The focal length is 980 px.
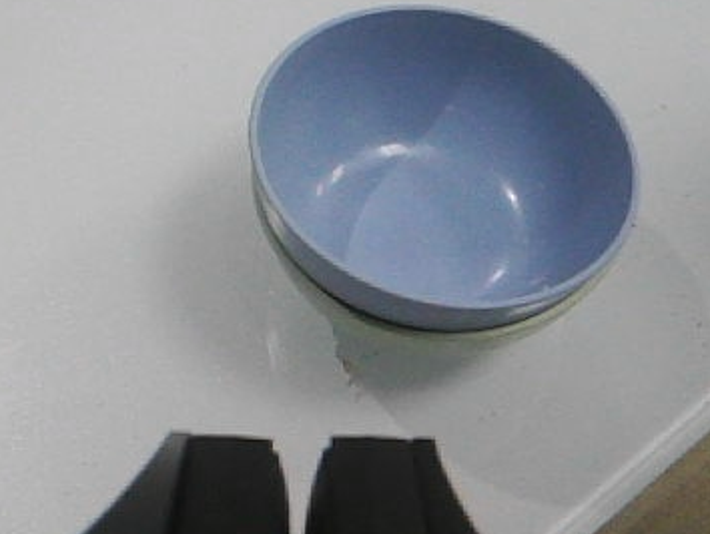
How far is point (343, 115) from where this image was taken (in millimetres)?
385

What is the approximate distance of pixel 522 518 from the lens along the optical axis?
0.346m

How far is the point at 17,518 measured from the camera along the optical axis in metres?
0.341

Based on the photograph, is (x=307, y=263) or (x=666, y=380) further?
(x=666, y=380)

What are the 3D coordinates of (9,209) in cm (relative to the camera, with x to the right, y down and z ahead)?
(-14.5, -2.4, 40.6)

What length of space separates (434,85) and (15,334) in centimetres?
19.1

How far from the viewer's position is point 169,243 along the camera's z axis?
1.308 ft

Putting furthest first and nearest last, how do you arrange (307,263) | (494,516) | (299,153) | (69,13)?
(69,13)
(299,153)
(494,516)
(307,263)

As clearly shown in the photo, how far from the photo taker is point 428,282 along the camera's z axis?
38.6cm

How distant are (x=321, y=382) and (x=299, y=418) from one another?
17 millimetres

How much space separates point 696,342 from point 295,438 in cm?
15.7

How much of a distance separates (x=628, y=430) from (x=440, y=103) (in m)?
0.144

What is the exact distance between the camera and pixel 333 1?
0.468 meters

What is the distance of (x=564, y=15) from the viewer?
18.37 inches

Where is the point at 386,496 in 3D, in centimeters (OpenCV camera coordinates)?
(0.3, 2.4, 10.1)

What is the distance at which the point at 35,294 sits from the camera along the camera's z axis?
1.266 feet

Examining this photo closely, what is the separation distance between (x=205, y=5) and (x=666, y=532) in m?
0.910

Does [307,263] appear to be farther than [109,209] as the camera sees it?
No

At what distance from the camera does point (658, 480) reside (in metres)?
0.358

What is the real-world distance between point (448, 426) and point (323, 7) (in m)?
0.215

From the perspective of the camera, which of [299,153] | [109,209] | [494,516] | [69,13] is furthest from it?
[69,13]

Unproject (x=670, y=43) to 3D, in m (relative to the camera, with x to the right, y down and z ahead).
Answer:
(0.143, -0.101, 0.458)

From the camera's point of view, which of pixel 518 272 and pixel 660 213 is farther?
pixel 660 213
